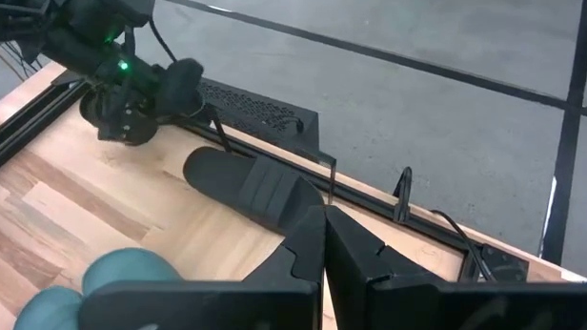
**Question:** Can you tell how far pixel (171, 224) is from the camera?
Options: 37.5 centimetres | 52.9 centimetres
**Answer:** 52.9 centimetres

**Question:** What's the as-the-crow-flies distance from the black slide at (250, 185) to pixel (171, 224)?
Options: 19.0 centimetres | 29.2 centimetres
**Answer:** 19.0 centimetres

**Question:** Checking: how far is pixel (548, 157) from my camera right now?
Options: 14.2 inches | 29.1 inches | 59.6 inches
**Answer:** 59.6 inches

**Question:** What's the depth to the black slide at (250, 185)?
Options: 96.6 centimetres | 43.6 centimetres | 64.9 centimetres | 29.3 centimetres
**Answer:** 43.6 centimetres

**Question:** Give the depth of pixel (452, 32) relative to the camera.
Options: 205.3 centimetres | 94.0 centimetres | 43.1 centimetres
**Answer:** 205.3 centimetres

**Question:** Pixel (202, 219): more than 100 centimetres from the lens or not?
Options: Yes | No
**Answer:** No

